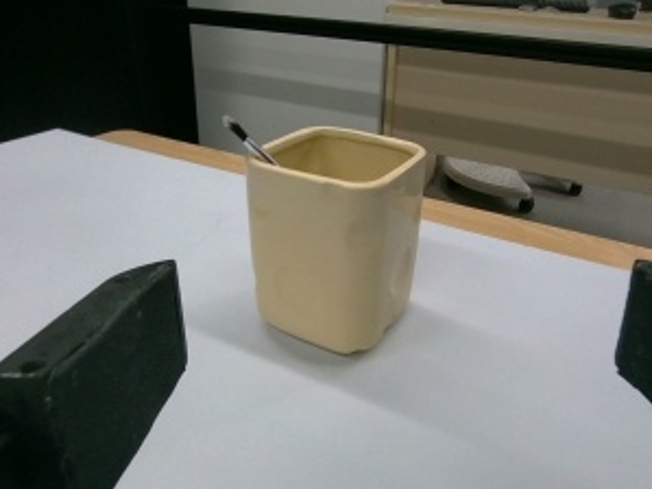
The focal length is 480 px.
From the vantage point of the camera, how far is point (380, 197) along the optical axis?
22.1 centimetres

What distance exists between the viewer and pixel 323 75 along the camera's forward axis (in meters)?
1.54

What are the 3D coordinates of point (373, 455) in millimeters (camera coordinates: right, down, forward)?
(22, 97, 216)

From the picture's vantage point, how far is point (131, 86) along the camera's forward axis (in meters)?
1.54

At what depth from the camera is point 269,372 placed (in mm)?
264

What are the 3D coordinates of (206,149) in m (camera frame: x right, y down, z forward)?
(-0.160, -0.128, 0.653)

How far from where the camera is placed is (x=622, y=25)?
106.7 cm

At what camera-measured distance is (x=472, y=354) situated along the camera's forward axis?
0.900 ft

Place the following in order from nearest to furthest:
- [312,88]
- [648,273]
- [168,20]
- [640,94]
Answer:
1. [648,273]
2. [640,94]
3. [168,20]
4. [312,88]

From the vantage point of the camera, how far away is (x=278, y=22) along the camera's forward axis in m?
1.22

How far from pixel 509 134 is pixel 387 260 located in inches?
49.58

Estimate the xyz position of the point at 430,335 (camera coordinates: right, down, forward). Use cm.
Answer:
(6.5, 5.6, 29.1)

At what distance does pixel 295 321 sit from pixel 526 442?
0.14 meters

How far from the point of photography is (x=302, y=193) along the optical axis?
0.23 metres

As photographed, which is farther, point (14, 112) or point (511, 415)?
point (14, 112)

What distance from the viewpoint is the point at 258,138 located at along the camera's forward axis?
70.45 inches

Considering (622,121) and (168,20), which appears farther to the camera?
(168,20)

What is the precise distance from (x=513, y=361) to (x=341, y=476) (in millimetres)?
125

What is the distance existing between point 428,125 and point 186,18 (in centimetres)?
77.3

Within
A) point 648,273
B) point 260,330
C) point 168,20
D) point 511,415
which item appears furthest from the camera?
point 168,20

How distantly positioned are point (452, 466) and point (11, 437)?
0.20 m

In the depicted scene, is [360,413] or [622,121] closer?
[360,413]

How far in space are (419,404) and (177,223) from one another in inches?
10.56
